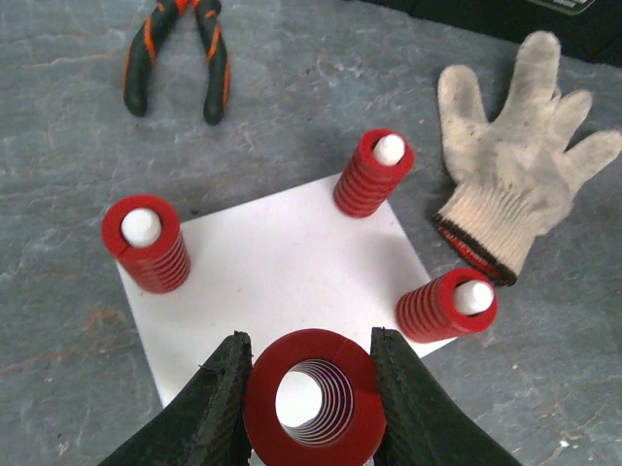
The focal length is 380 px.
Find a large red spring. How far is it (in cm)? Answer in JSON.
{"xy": [158, 266], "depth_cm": 15.4}
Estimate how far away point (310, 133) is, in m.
0.269
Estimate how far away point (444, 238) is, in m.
0.261
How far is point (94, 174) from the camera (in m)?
0.222
